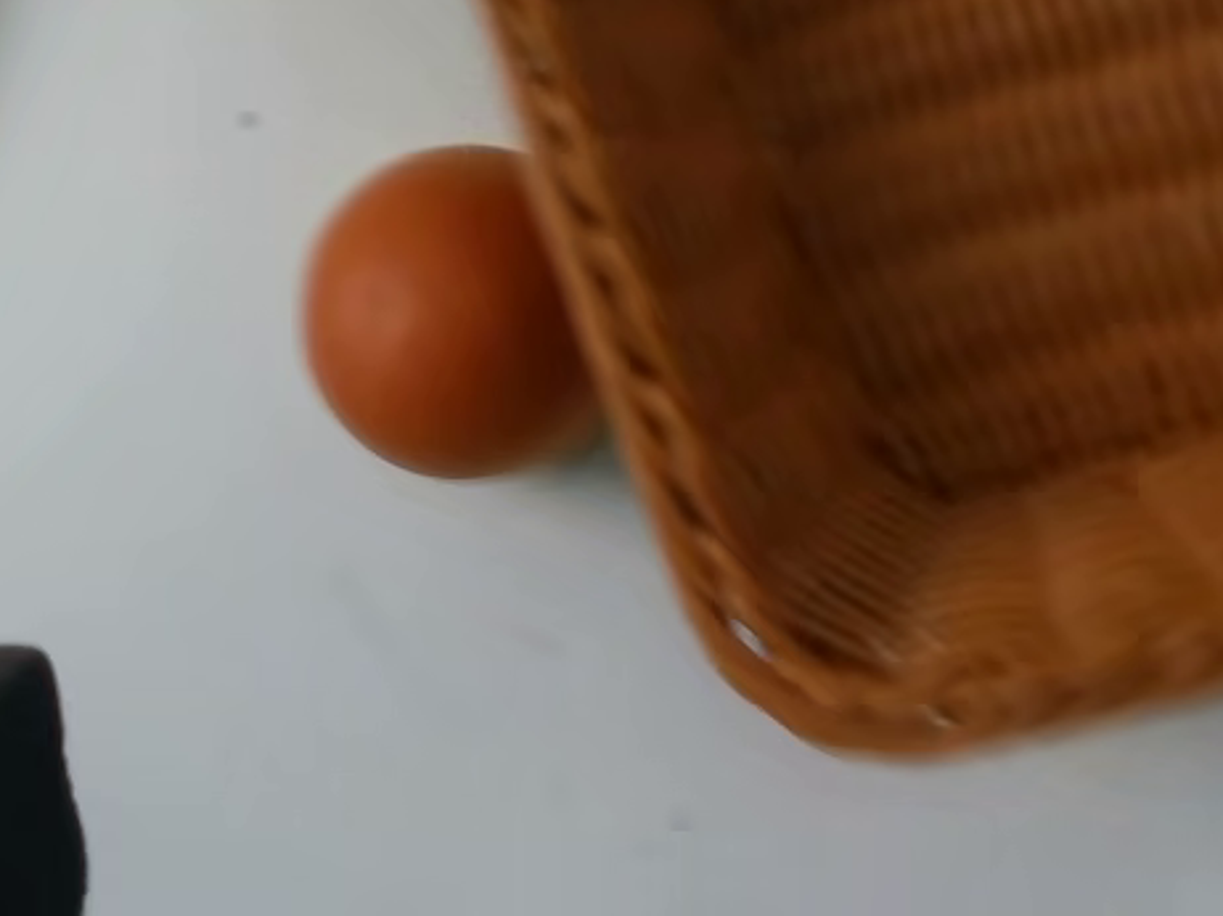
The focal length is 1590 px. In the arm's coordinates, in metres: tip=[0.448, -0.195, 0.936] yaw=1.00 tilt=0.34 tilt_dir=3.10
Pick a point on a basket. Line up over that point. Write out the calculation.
Basket: pixel (986, 14)
Where the gripper would land: (831, 340)
Offset right in the picture ≈ 0.030 m
Offset up in the picture ≈ 0.066 m
Picture right, in the arm's axes = (cos(yaw), sin(yaw)) = (cos(1.00), sin(1.00)) = (0.540, 0.841)
Picture up, in the arm's axes = (-sin(yaw), cos(yaw)) = (-0.841, 0.540)
Move = offset right × picture right + offset up × picture up = 0.030 × (0.540, 0.841) + 0.066 × (-0.841, 0.540) = (-0.039, 0.061) m
Target = tip + move = (0.448, -0.195) + (-0.039, 0.061) = (0.409, -0.134) m
Length of the move = √((-0.039)² + 0.061²) = 0.072 m
Already lined up (within 0.02 m)? 0.072 ≥ 0.02, so no
